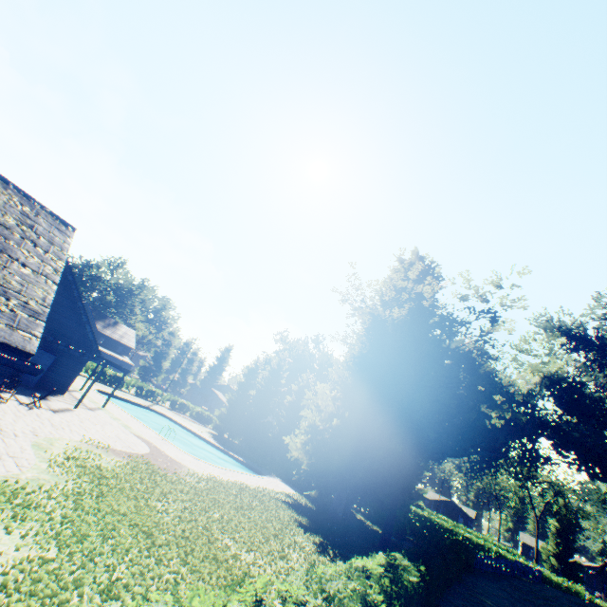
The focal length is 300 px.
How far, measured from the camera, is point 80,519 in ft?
24.9

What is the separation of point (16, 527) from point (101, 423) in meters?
13.8

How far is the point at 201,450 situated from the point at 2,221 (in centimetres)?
3327

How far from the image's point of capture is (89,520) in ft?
25.6

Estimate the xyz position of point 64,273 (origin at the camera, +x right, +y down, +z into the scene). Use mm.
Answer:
(-16173, -2026, 20578)

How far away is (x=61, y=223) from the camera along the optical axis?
6.20m

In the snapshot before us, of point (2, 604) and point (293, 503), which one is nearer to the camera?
point (2, 604)

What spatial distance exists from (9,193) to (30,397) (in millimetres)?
16746

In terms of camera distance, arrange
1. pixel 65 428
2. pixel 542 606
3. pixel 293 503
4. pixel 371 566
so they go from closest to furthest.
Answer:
pixel 371 566 < pixel 65 428 < pixel 293 503 < pixel 542 606

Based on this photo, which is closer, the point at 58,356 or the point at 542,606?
the point at 58,356

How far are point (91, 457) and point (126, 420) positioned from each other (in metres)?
11.9

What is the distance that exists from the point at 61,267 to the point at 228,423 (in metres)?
42.4

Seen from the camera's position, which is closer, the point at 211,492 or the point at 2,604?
the point at 2,604

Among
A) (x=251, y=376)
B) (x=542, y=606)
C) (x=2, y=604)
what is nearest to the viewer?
(x=2, y=604)

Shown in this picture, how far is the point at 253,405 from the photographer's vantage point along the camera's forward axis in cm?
4156

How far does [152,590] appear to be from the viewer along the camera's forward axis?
6328 mm

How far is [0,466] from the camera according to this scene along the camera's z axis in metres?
8.47

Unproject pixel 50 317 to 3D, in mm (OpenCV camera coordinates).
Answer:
(-16838, 916, 20219)

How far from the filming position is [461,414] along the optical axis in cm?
4709

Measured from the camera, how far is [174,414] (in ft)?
139

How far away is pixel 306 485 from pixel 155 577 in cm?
3037

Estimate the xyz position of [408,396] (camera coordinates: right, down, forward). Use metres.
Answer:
(8.63, 7.70, 25.00)

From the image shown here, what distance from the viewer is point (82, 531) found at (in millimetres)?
7184
